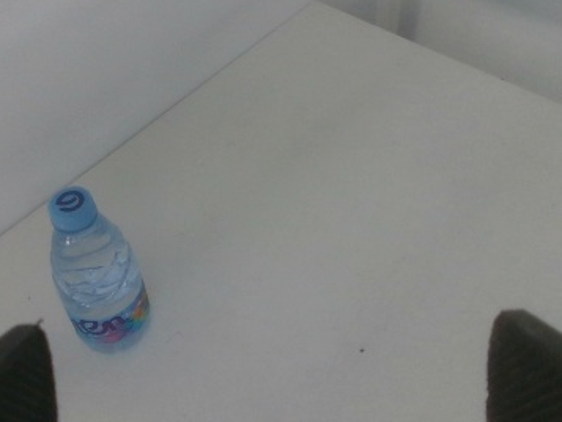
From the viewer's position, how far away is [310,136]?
76.5 centimetres

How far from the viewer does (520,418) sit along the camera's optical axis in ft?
0.361

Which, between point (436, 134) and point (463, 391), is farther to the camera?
point (436, 134)

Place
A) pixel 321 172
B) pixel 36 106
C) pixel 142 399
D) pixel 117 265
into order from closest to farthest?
pixel 117 265, pixel 142 399, pixel 36 106, pixel 321 172

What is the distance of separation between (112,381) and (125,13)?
35.1 cm

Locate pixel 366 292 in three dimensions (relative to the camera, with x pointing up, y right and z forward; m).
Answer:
(-0.071, 0.075, 0.636)

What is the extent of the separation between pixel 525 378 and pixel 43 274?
0.637m

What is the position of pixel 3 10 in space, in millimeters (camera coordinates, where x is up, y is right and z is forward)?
(168, -232, 584)

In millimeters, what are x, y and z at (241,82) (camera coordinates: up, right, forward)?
(151, -46, 833)

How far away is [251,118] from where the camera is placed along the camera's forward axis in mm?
793

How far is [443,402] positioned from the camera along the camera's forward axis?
57.1 cm

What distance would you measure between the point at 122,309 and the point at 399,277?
244 millimetres

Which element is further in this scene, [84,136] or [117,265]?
[84,136]

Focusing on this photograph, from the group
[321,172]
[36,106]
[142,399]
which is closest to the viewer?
[142,399]

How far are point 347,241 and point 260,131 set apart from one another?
0.586ft

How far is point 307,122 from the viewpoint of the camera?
2.557ft

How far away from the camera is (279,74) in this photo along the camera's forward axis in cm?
83.5

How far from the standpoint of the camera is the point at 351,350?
604mm

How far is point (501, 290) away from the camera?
629mm

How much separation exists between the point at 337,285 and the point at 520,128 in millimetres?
270

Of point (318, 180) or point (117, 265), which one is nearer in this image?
point (117, 265)

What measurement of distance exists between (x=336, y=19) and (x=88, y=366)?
52.5 centimetres

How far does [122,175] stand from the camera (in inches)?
29.81
